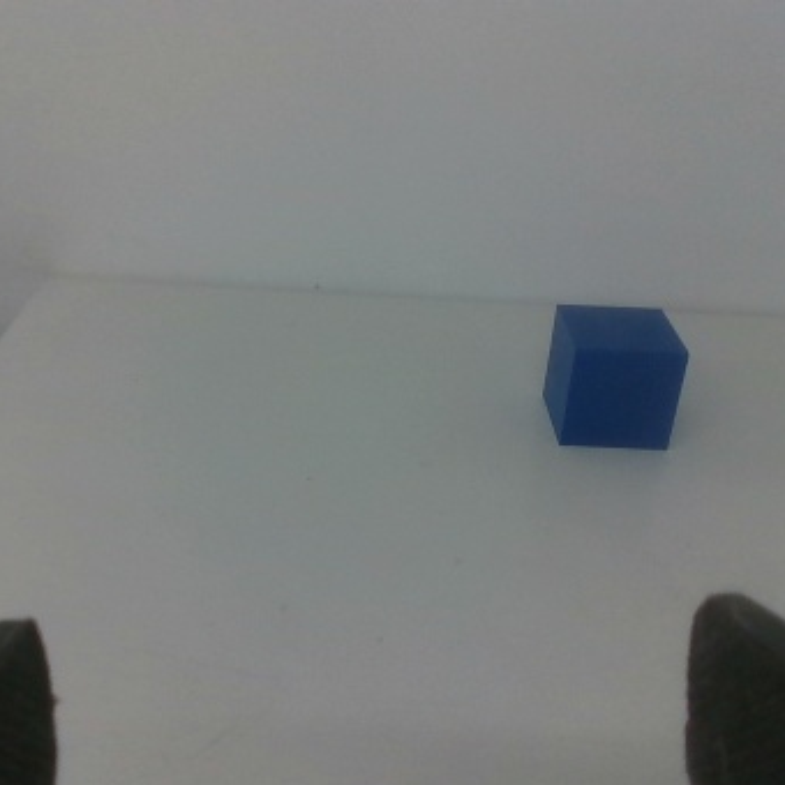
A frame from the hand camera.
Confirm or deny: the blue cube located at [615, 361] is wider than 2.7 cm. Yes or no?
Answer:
Yes.
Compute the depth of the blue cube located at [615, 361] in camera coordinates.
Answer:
46.3 cm.
